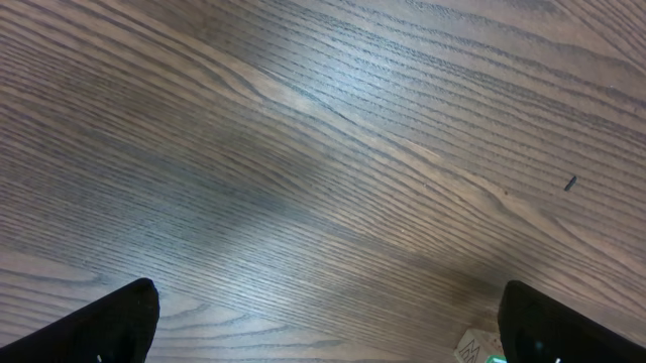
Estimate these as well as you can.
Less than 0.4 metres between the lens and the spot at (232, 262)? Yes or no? Yes.
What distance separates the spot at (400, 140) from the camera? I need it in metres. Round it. 0.22 metres.
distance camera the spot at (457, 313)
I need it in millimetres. 278 millimetres.
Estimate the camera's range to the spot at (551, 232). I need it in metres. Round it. 0.27 metres.
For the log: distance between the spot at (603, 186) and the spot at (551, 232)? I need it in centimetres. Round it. 5 centimetres.
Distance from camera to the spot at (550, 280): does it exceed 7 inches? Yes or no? Yes.
